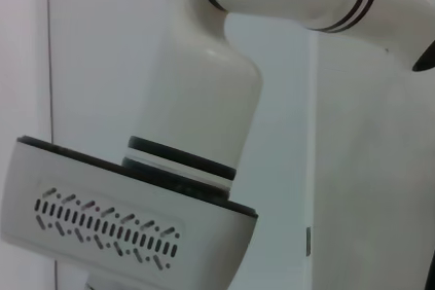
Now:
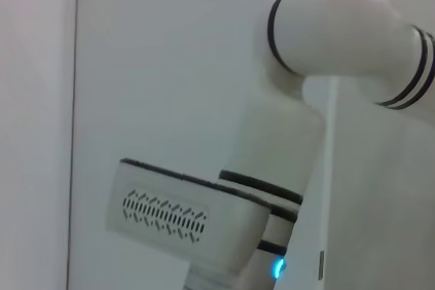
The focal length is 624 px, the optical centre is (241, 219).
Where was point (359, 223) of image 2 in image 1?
[345, 198]
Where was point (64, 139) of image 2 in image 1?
[43, 125]
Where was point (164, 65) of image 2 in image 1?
[140, 46]
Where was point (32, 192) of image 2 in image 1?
hidden
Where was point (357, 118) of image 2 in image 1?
[339, 93]
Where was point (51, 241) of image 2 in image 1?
hidden
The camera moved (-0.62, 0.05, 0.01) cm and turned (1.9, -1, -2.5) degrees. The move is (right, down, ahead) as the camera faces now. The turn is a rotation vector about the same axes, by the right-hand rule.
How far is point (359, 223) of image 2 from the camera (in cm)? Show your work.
In image 1: (345, 198)
Lens distortion: small
With the camera's turn undone = (345, 198) rotated by (-1.9, 1, 2.5) degrees = (357, 223)
Disparity in x = 357 - 359 = -2 px, too small to triangulate
Estimated depth ≈ 183.8 cm
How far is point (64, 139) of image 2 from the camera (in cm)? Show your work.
In image 1: (43, 125)
Lens distortion: small
With the camera's turn undone = (43, 125) rotated by (-1.9, 1, 2.5) degrees = (60, 138)
Disparity in x = 60 - 64 = -4 px, too small to triangulate
Estimated depth ≈ 92.8 cm
